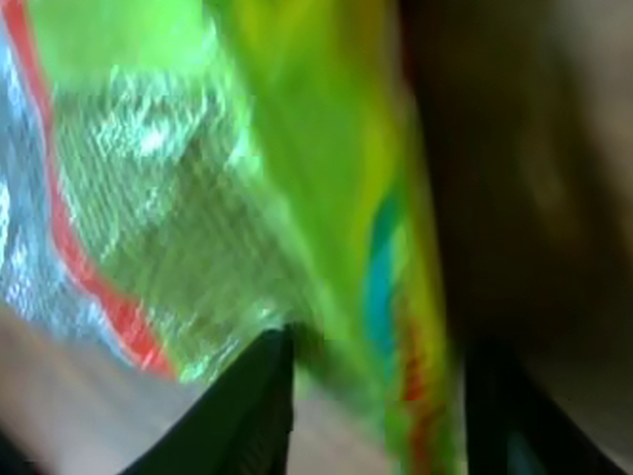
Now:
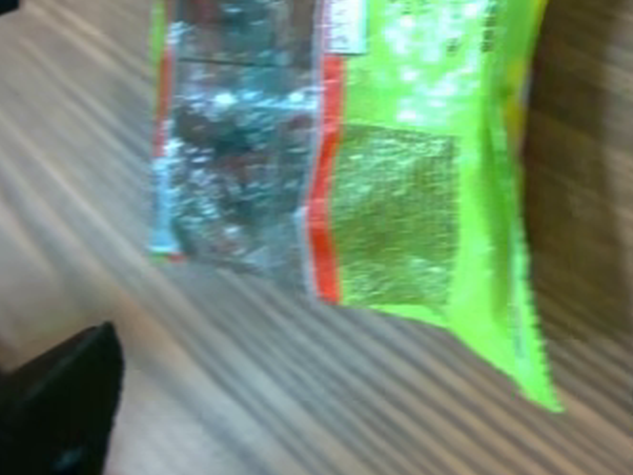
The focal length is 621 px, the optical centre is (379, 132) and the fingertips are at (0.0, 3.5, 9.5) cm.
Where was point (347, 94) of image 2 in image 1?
[34, 16]
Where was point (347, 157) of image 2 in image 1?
[70, 148]
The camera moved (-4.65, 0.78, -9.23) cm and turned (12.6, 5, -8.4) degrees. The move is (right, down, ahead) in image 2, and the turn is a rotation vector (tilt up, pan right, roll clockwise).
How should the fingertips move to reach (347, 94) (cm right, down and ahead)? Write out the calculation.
Same point in image 1: (34, 16)
Lens distortion: small
Without the rotation = (34, 16) rotated by (-12.6, -5, 8.4) degrees = (-19, 97)
Parallax in x = -19 - 347 = -366 px
Pixels from centre = -19 - 379 = -398 px
Depth = (focal length * move right - pixels from centre * move ahead) / parallax = (621 * (-4.65) - (-398) * (-9.23)) / (-366) = (-2887.65 - 3673.54) / (-366) = -6561.19 / (-366) = 17.9 cm
Right of the camera = (x - centre x) * depth / focal length = (347 - 379) * 17.9 / 621 = -0.9 cm
Down from the camera = (y - centre y) * depth / focal length = (94 - 132) * 17.9 / 621 = -1.1 cm
From the fingertips = (right, down, depth) - fingertips = (-0.9, -1.1, 17.9) - (0.0, 3.5, 9.5) = (-0.9, -4.6, 8.4) cm
Between the fingers? no
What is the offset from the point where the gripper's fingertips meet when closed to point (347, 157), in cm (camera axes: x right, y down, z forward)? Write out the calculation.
Same point in image 1: (70, 148)
Lens distortion: small
Without the rotation = (70, 148) rotated by (-12.6, -5, 8.4) degrees = (-18, 238)
Parallax in x = -18 - 347 = -365 px
Pixels from centre = -18 - 379 = -397 px
Depth = (focal length * move right - pixels from centre * move ahead) / parallax = (621 * (-4.65) - (-397) * (-9.23)) / (-365) = (-2887.65 - 3664.31) / (-365) = -6551.96 / (-365) = 18.0 cm
Right of the camera = (x - centre x) * depth / focal length = (347 - 379) * 18.0 / 621 = -0.9 cm
Down from the camera = (y - centre y) * depth / focal length = (157 - 132) * 18.0 / 621 = 0.7 cm
From the fingertips = (right, down, depth) - fingertips = (-0.9, 0.7, 18.0) - (0.0, 3.5, 9.5) = (-0.9, -2.8, 8.5) cm
Between the fingers? no
